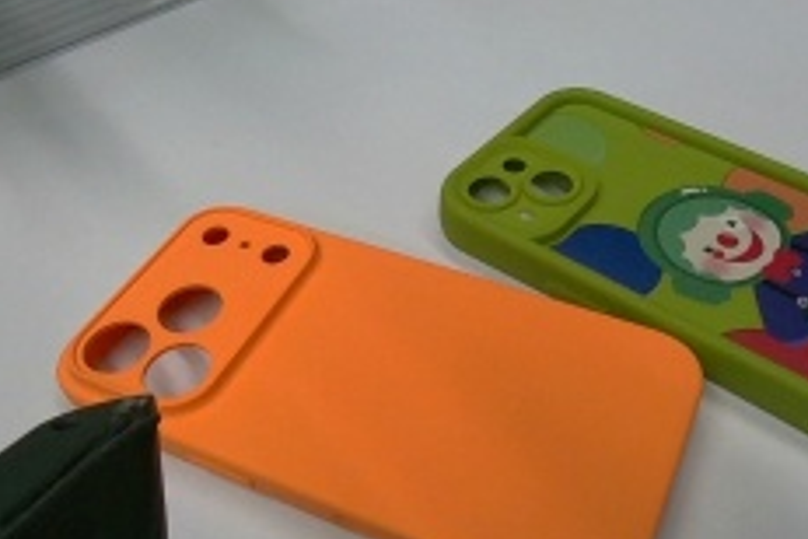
1. Let me know the length of the orange phone case. Use mm. No need to be exact. Format: JSON
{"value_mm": 149}
2. The orange phone case — depth? Use mm. No need to be exact. Format: JSON
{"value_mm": 180}
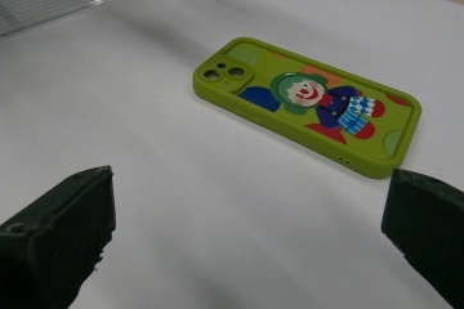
3. Let me know the length of the green case. Use mm. No need to be exact. Format: JSON
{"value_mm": 149}
4. The green case — depth? Use mm. No need to be exact. Format: JSON
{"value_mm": 184}
